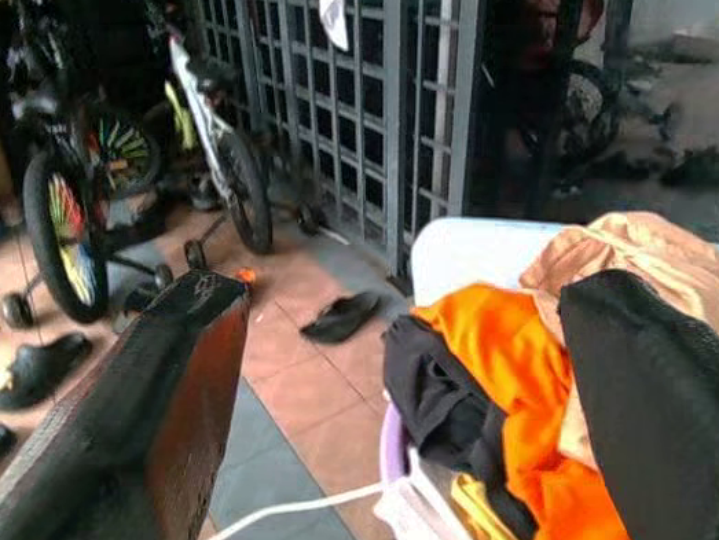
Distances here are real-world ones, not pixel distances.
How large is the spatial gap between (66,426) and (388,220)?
1.480 metres

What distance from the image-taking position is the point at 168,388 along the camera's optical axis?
6.6 cm

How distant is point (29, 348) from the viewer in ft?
4.295

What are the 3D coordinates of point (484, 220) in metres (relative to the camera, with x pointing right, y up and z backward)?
(0.126, 0.050, -0.560)

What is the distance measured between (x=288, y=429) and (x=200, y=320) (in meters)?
1.162

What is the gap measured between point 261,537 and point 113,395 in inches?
41.40

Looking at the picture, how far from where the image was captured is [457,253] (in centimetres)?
55.1

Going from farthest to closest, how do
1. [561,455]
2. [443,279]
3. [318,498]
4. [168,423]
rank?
[318,498]
[443,279]
[561,455]
[168,423]

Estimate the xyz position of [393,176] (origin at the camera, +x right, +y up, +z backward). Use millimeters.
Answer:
(89, 245, -1454)

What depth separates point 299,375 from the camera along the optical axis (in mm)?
1310

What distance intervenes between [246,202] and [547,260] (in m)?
1.329

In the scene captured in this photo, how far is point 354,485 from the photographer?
107.0 centimetres

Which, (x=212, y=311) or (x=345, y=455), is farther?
(x=345, y=455)

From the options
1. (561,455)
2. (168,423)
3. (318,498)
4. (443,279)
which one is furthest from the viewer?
(318,498)

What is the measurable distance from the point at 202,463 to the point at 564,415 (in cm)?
28.3

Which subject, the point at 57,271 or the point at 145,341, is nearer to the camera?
the point at 145,341

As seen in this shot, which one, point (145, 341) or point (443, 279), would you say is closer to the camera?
point (145, 341)

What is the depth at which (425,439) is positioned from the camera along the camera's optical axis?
374mm

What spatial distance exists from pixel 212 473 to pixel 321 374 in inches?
48.98

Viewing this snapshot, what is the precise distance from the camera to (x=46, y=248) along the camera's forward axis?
1.241 m

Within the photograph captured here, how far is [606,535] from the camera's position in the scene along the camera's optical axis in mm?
267

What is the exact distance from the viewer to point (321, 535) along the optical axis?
39.17 inches

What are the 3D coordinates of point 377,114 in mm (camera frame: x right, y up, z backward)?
(47, 415, -1482)
